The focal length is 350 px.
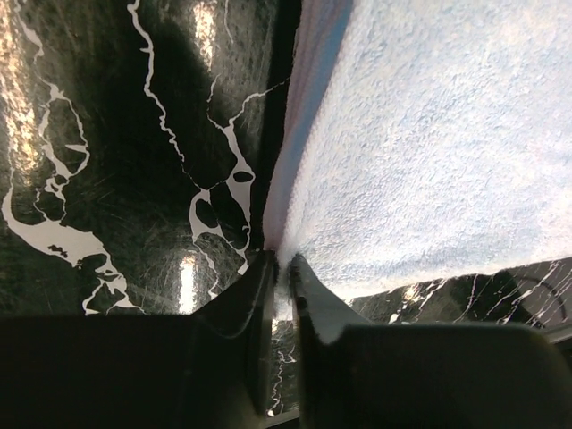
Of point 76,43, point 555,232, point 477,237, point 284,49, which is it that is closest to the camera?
point 76,43

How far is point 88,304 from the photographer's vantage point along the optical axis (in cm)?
13.3

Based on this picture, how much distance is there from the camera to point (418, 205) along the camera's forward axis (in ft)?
0.51

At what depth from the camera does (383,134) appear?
0.415 feet

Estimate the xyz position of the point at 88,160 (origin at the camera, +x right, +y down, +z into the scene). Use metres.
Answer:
(-0.059, -0.017, 0.104)

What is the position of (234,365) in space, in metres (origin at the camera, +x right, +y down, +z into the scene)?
(-0.010, 0.027, 0.063)

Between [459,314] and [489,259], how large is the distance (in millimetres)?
93

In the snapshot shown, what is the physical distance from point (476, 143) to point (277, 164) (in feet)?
0.29

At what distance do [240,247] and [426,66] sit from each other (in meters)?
0.10

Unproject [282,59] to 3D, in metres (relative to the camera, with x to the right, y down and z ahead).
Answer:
(-0.001, -0.050, 0.109)

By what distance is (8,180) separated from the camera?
0.321 feet

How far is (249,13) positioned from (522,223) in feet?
0.59

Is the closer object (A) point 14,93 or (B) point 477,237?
(A) point 14,93

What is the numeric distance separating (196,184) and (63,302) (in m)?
0.07

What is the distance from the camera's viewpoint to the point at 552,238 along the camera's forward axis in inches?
8.50

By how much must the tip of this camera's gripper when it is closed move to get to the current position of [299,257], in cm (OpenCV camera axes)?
(0.7, -0.3, -0.4)

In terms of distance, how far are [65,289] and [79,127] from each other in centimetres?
6.2

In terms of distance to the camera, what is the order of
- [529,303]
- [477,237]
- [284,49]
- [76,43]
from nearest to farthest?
[76,43]
[284,49]
[477,237]
[529,303]

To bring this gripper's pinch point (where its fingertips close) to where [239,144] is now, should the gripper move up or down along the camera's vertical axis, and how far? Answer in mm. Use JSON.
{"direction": "up", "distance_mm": 45}

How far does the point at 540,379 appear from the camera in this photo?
31 millimetres

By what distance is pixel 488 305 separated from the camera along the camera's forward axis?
293mm

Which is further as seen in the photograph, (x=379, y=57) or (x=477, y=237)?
(x=477, y=237)

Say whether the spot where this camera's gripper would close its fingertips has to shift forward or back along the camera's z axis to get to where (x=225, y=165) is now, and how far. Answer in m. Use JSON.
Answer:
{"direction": "back", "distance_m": 0.027}

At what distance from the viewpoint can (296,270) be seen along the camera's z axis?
12.8 cm

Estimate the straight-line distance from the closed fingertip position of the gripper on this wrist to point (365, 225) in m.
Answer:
0.04

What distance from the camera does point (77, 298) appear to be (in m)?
0.13

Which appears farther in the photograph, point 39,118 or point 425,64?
point 425,64
